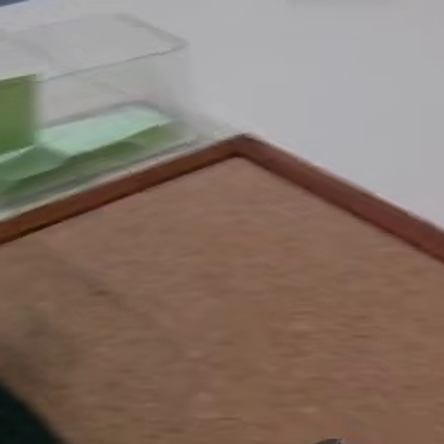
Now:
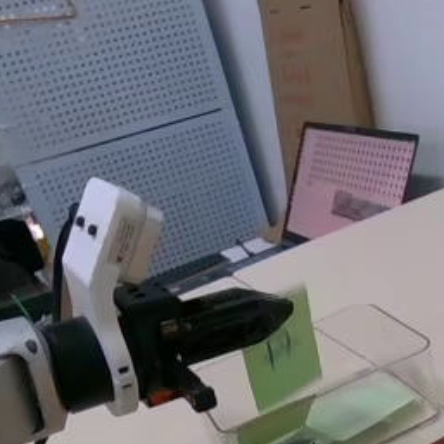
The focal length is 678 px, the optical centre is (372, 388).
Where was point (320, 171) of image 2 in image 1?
out of view
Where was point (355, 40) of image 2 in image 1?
out of view
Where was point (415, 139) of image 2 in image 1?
out of view
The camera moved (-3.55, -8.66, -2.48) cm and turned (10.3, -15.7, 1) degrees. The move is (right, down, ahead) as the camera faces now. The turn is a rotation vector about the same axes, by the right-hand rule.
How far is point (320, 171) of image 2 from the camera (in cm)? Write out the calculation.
Match in image 1: out of view, so can't triangulate
Depth by eye ~ 106.3 cm
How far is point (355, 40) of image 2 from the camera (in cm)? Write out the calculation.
Match in image 1: out of view, so can't triangulate
Depth by eye ~ 99.4 cm
